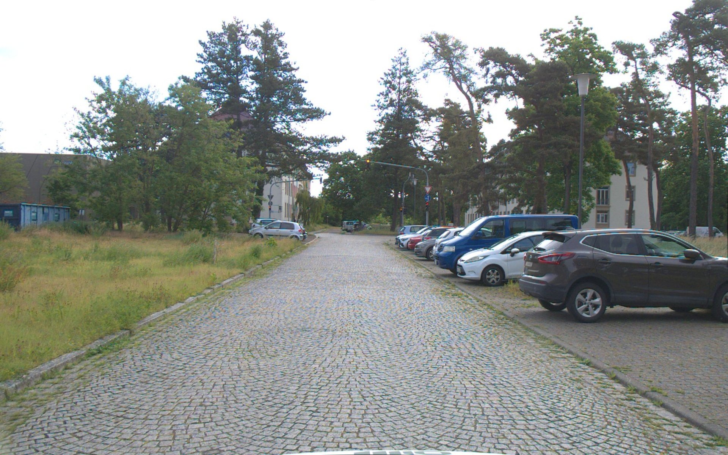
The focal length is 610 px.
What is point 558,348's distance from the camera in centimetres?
842

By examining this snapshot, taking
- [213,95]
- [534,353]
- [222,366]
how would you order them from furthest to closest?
[213,95]
[534,353]
[222,366]

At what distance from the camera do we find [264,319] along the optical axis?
9.79m

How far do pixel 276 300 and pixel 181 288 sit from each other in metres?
2.26

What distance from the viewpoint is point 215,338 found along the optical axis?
26.8 ft

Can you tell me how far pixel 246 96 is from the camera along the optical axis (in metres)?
59.4

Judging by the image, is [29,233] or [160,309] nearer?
[160,309]

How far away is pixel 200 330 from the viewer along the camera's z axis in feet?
28.8

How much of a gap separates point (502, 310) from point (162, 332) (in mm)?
6424

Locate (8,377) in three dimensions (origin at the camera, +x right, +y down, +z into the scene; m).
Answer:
(-3.40, 1.38, 5.76)

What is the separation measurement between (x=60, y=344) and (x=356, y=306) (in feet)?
17.7

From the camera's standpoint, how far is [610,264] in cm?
1067

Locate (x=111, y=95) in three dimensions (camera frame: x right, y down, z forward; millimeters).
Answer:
(-17344, -8224, 41078)

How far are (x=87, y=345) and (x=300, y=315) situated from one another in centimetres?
353

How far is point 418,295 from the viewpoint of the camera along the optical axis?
1358 centimetres

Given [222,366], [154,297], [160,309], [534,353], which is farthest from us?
[154,297]

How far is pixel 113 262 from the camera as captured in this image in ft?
57.6

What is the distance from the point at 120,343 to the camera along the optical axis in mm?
8041

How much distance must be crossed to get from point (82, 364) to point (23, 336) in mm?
868

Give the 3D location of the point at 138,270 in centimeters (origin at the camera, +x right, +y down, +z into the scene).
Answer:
(-596, 115, 1574)

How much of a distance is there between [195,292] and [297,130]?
182ft

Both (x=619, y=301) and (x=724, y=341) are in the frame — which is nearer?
(x=724, y=341)

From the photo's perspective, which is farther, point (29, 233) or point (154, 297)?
point (29, 233)
